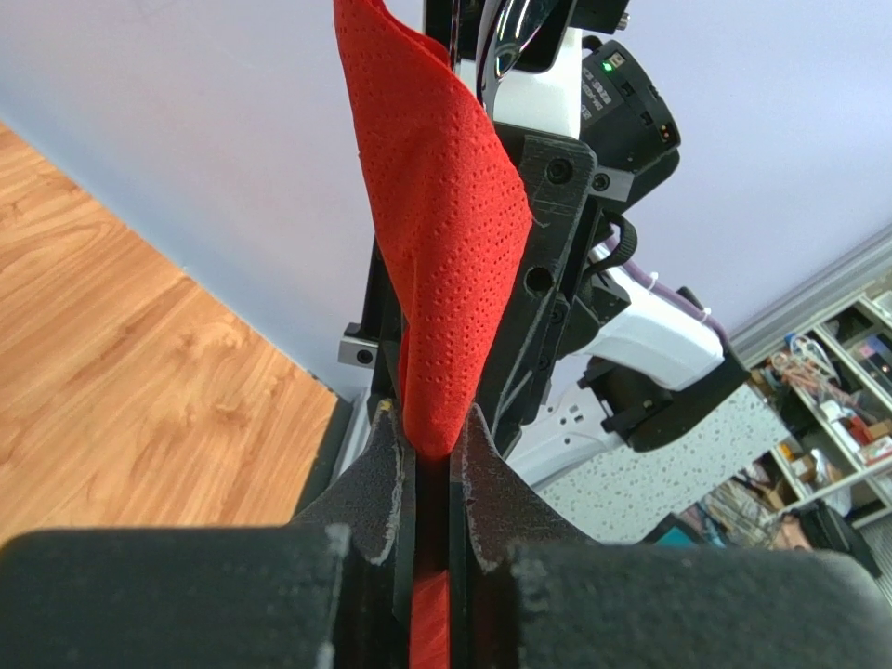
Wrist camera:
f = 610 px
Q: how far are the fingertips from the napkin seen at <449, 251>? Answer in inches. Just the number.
2.2

